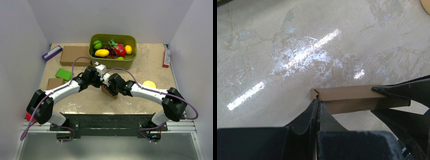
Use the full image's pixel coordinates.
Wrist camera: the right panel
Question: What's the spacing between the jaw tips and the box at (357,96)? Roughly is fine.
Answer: 0.05 m

